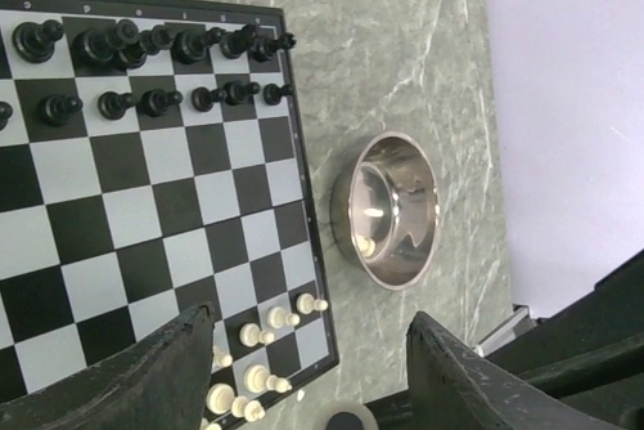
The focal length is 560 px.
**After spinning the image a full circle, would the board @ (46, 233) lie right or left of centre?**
Left

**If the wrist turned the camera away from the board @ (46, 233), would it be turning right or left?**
Right

